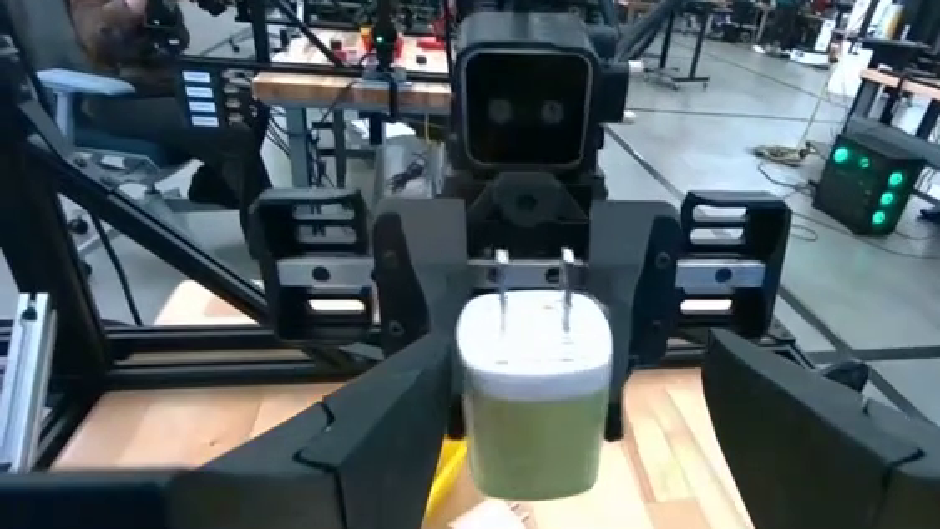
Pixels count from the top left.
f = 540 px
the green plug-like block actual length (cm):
4.2
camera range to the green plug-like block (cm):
9.7
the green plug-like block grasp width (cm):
2.8
